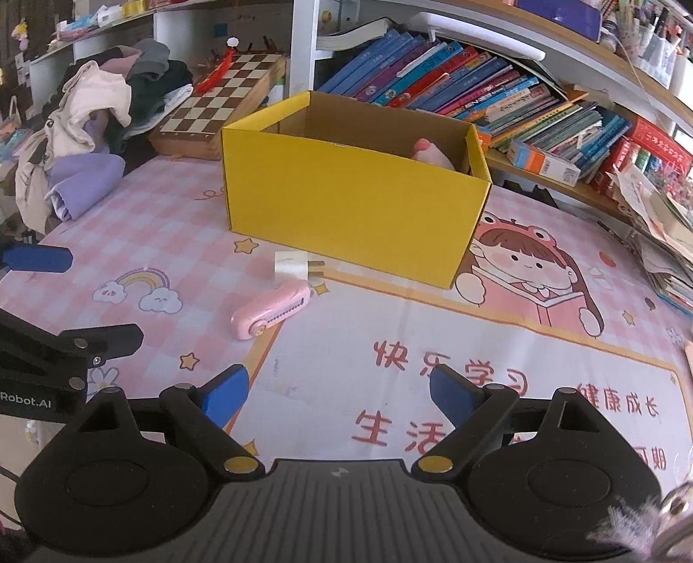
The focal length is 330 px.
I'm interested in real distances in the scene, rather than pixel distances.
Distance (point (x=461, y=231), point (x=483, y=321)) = 8.7 cm
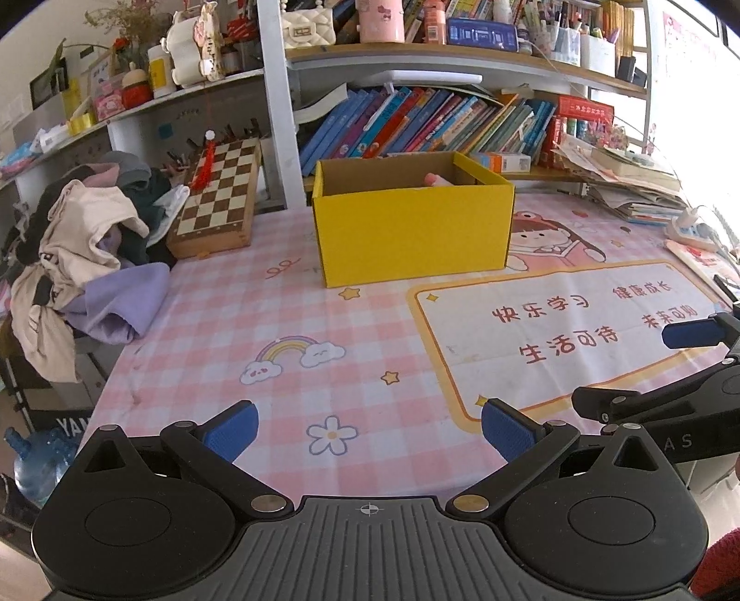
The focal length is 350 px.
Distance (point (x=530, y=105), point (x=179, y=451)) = 95.8 cm
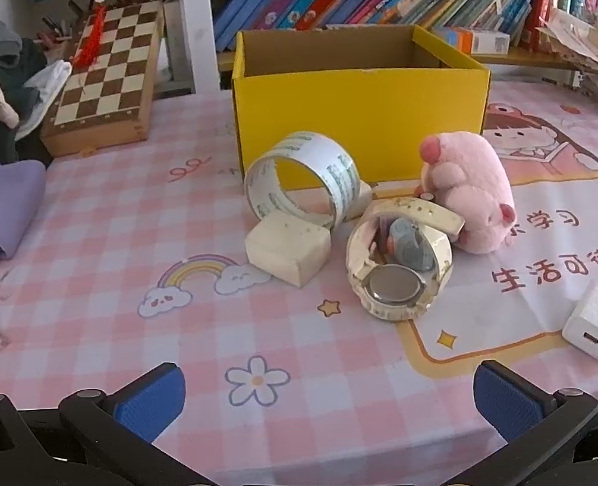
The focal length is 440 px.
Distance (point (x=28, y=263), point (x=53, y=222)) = 6.2 cm
